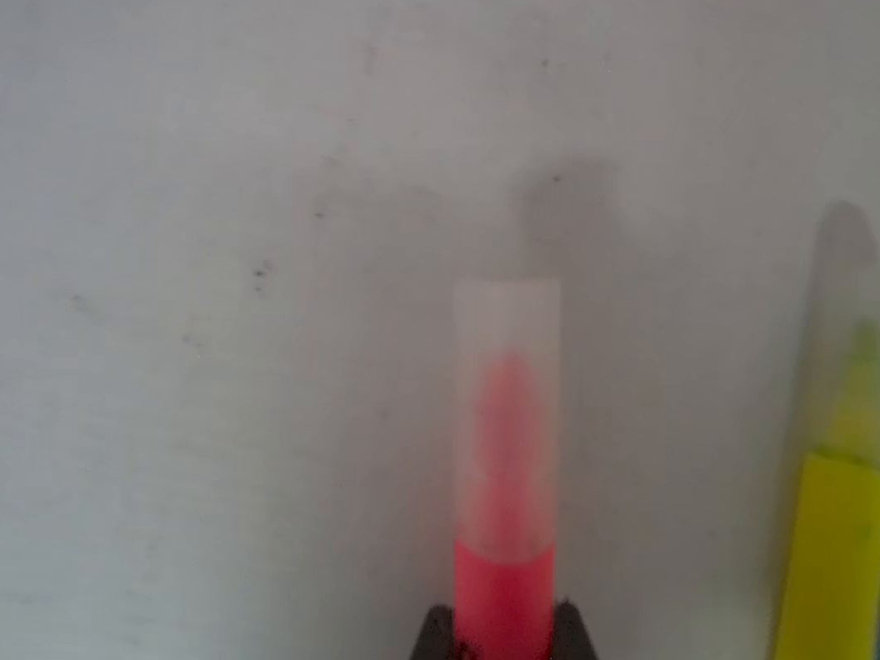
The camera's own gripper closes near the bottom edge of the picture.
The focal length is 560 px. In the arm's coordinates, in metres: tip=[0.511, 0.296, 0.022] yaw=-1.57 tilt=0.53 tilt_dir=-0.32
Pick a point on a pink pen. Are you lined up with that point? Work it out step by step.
Pink pen: pixel (513, 585)
Spot straight below the gripper: (496, 632)
Gap right in the image ≈ -0.001 m
Gap up in the image ≈ 0.015 m
Image right, in the arm's axes = (cos(yaw), sin(yaw)) = (cos(-1.57), sin(-1.57)) = (0.001, -1.000)
Image up, in the arm's axes = (-sin(yaw), cos(yaw)) = (1.000, 0.001)
Move = gap right × image right + gap up × image up = -0.001 × (0.001, -1.000) + 0.015 × (1.000, 0.001) = (0.015, 0.001) m
Target = tip + move = (0.511, 0.296) + (0.015, 0.001) = (0.526, 0.297) m
Length of the move = √(0.015² + 0.001²) = 0.015 m
Lined up (within 0.02 m)? 0.015 < 0.02, so yes
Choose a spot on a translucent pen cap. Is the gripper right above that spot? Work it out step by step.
Translucent pen cap: pixel (863, 317)
Spot straight below the gripper: (496, 632)
Gap right in the image ≈ 0.077 m
Gap up in the image ≈ 0.050 m
Image right, in the arm's axes = (cos(yaw), sin(yaw)) = (cos(-1.57), sin(-1.57)) = (0.001, -1.000)
Image up, in the arm's axes = (-sin(yaw), cos(yaw)) = (1.000, 0.001)
Move = gap right × image right + gap up × image up = 0.077 × (0.001, -1.000) + 0.050 × (1.000, 0.001) = (0.050, -0.077) m
Target = tip + move = (0.511, 0.296) + (0.050, -0.077) = (0.561, 0.219) m
Length of the move = √(0.050² + (-0.077)²) = 0.092 m
Lined up (within 0.02 m)? 0.092 ≥ 0.02, so no
